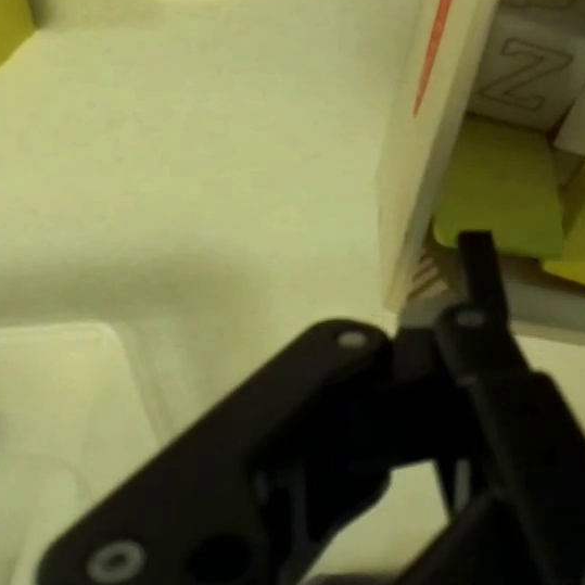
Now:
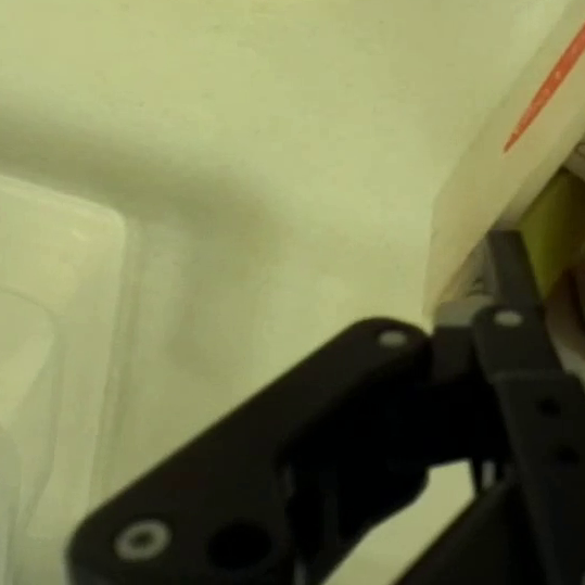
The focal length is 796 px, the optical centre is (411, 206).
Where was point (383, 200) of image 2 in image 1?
[338, 217]
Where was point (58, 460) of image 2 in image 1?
hidden
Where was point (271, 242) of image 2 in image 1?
[253, 294]
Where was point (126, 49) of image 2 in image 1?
[39, 177]
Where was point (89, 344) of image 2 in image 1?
[134, 443]
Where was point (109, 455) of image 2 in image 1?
hidden
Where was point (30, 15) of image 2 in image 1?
out of view
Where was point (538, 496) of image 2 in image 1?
on the gripper
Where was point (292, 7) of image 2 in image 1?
[171, 78]
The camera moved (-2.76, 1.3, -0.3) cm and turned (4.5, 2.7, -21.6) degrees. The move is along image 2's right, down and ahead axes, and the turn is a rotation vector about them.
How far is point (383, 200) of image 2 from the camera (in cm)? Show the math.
Match in image 1: (338, 217)
Lens distortion: small
Without the rotation = (338, 217) rotated by (-4.5, -2.7, 21.6) degrees = (290, 244)
Disparity in x = 290 - 383 = -93 px
Pixels from centre = 290 - 411 = -121 px
Depth = (focal length · move right - pixels from centre · move ahead) / disparity = (796 · (-2.76) - (-121) · (-0.3)) / (-93) = (-2196.96 - 36.3) / (-93) = -2233.26 / (-93) = 24.0 cm
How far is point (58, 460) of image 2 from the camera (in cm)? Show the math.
Match in image 1: hidden, so can't triangulate
Depth ≈ 29.4 cm
